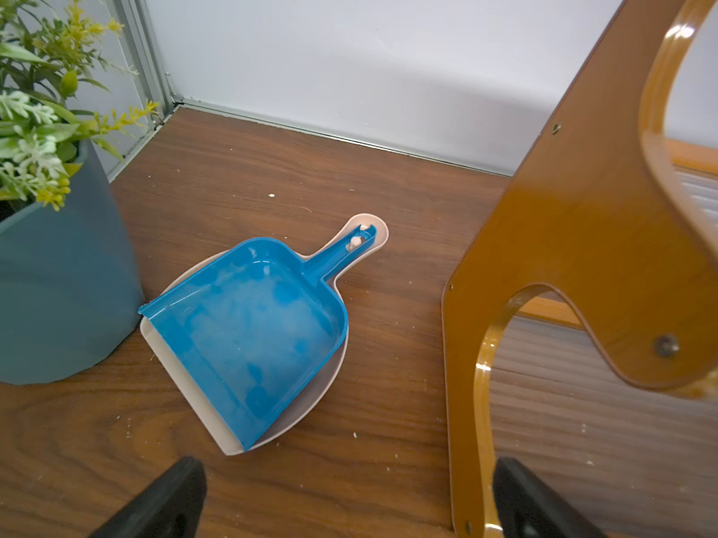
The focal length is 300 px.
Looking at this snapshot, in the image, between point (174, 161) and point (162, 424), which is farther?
point (174, 161)

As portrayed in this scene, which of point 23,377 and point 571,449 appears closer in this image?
point 23,377

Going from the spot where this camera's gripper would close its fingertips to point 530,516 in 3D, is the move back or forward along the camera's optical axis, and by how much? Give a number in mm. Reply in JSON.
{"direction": "back", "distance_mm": 22}

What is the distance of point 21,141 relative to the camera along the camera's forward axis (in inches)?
4.16

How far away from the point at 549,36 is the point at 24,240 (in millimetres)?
524

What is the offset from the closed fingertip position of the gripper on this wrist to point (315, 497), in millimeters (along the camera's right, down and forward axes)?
(-22, 77, 86)

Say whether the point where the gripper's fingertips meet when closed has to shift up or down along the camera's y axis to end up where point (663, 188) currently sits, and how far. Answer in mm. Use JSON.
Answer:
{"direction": "up", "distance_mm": 81}

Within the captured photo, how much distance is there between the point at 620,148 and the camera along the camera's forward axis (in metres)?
0.130

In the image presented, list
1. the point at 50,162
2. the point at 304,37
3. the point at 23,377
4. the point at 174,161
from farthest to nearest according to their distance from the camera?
1. the point at 304,37
2. the point at 174,161
3. the point at 23,377
4. the point at 50,162

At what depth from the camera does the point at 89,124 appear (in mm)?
136

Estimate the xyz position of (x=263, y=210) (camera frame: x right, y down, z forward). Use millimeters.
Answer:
(-105, -59, 327)

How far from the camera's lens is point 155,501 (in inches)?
2.66

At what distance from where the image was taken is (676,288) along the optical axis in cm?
9.7

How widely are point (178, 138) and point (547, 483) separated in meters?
0.488

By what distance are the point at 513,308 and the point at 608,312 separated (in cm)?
7.0

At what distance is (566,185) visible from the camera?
6.18 inches

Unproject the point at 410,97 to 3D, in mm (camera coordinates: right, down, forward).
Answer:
(73, -231, 454)

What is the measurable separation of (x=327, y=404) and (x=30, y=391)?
0.631 ft

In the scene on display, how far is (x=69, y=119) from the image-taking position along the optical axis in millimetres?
129

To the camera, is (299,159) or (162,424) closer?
(162,424)

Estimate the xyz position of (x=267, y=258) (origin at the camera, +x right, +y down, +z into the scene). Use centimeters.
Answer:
(-7.7, -0.8, 25.1)

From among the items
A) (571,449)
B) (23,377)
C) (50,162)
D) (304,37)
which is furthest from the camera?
(304,37)

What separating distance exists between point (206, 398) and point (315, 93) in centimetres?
42.6

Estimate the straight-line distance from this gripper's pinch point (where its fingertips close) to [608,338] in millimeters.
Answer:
103

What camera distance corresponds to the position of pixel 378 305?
0.895 feet

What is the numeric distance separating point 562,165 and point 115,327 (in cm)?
28.6

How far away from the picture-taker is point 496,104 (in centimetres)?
44.7
